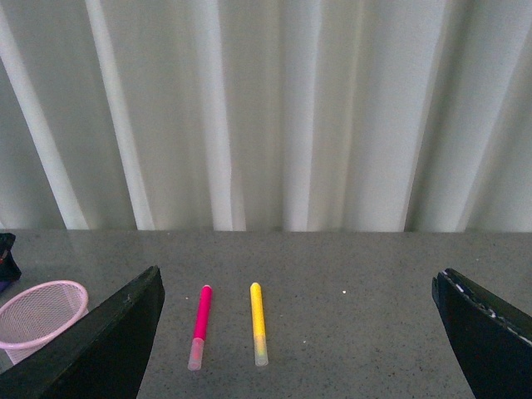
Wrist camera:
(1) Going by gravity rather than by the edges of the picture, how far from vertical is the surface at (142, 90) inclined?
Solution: 3 degrees
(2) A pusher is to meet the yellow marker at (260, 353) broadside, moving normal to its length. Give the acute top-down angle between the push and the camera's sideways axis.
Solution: 4 degrees
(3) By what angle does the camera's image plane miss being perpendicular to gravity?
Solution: 63 degrees
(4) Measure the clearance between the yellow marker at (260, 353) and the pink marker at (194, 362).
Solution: 5.8cm
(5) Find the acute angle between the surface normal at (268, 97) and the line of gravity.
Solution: 86 degrees
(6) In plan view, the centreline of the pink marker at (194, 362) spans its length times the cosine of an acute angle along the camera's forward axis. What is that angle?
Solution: 2 degrees
